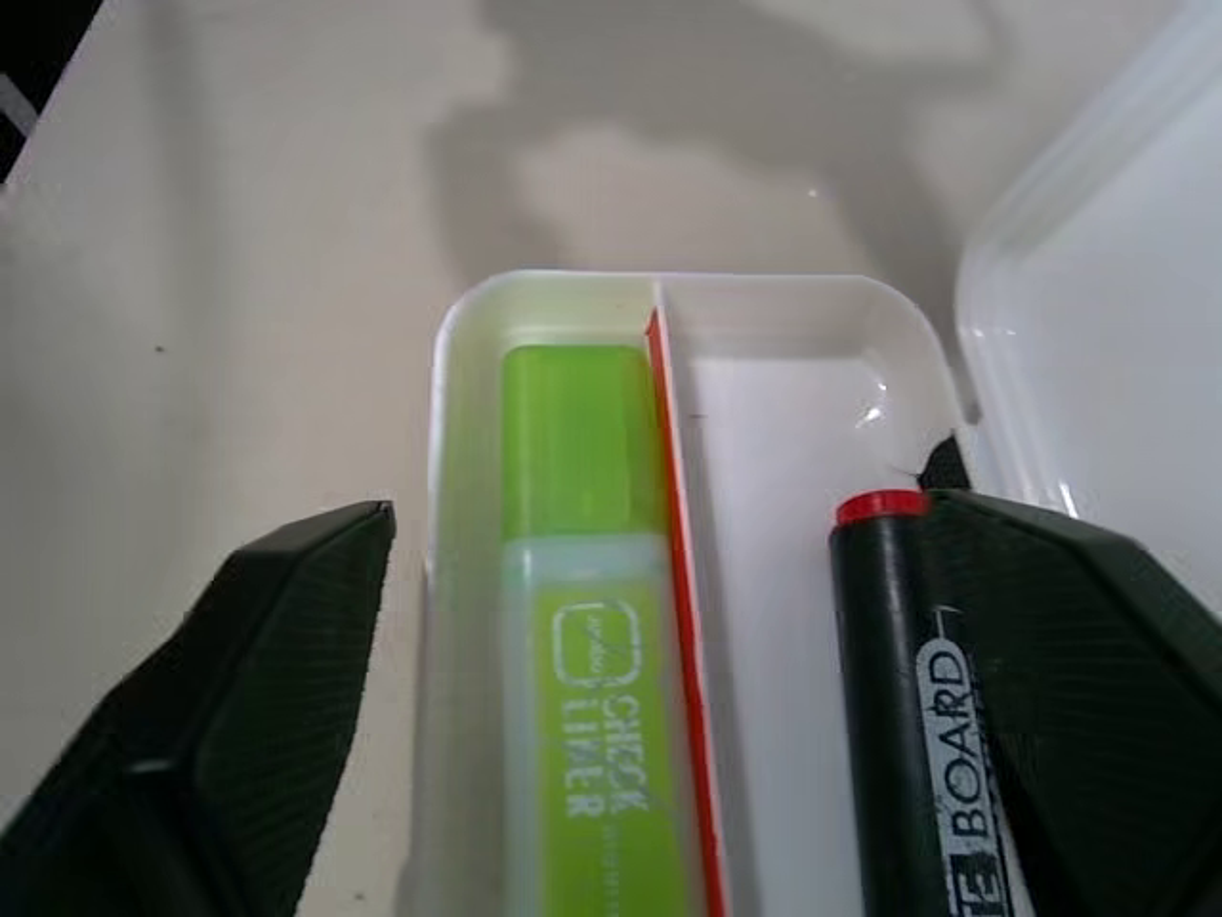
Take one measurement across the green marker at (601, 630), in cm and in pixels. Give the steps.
Actual size ≈ 2.8 cm
Opposite edges: (502, 632), (674, 630)
Apparent size = √((674 - 502)² + (632 - 630)²) = 172 px
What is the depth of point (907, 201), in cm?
19.6
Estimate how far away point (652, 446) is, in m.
0.138
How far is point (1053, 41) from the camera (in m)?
0.229
